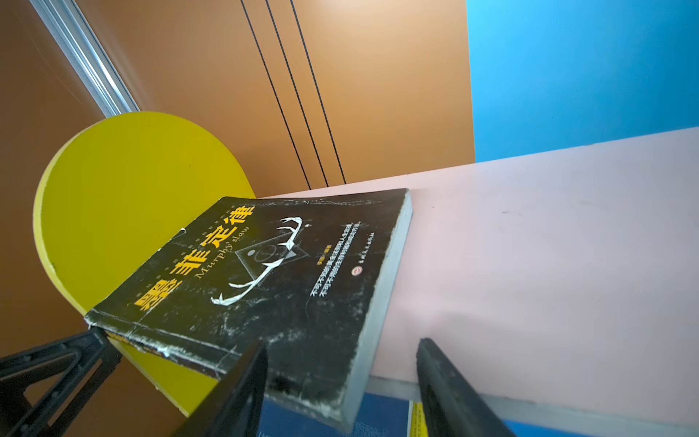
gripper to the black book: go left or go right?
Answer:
left
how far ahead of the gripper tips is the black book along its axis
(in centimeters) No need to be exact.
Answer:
5
